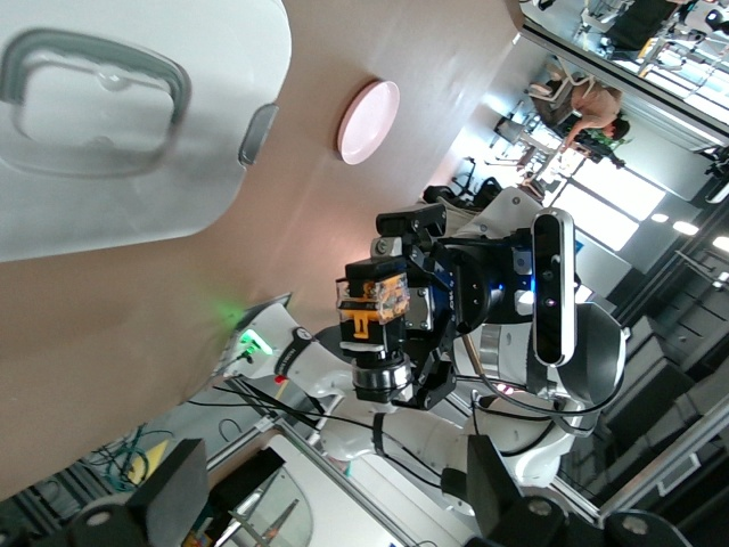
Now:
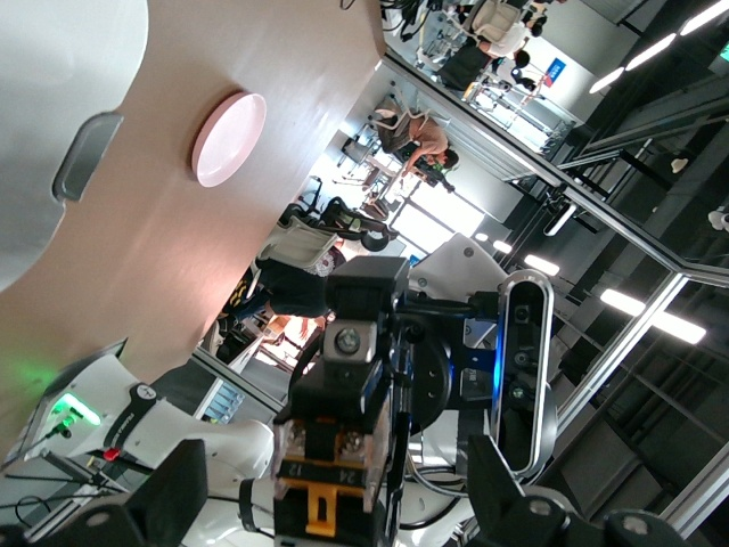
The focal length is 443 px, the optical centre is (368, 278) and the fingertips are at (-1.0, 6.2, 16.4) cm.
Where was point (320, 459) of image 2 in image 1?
[357, 297]
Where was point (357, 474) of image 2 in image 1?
[374, 304]
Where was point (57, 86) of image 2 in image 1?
[242, 95]
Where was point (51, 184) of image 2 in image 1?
[238, 152]
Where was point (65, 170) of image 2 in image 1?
[245, 144]
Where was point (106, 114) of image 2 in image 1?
[268, 105]
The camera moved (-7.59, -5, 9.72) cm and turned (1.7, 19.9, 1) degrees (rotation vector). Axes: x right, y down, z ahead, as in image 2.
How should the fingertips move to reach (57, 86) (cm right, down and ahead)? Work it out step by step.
In image 1: (242, 95)
Lens distortion: small
Without the rotation = (242, 95) rotated by (-1.7, -19.9, -1) degrees = (48, 82)
Parallax in x = 48 - 57 = -9 px, too small to triangulate
Estimated depth ~ 23.6 cm
Right of the camera ~ -16.8 cm
Down from the camera ~ -10.4 cm
From the fingertips = (right, down, depth) - fingertips = (-16.8, -10.4, 23.6) - (-1.0, 6.2, 16.4) = (-15.8, -16.6, 7.2) cm
Would the fingertips close on that exact spot? no
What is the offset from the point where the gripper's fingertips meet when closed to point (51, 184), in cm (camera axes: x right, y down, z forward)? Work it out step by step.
In image 1: (238, 152)
Lens distortion: small
Without the rotation = (238, 152) rotated by (-1.7, -19.9, -1) degrees = (43, 148)
Parallax in y = 148 - 184 = -36 px
Pixels from centre = 148 - 278 = -130 px
Depth = (focal length * move down - pixels from centre * move ahead) / parallax = (443 * (-5) - (-130) * 9.72) / (-36) = (-2215 - (-1263.6)) / (-36) = -951.4 / (-36) = 26.4 cm
Right of the camera ~ -19.1 cm
Down from the camera ~ -5.7 cm
From the fingertips = (right, down, depth) - fingertips = (-19.1, -5.7, 26.4) - (-1.0, 6.2, 16.4) = (-18.1, -11.9, 10.0) cm
Would the fingertips close on that exact spot? no
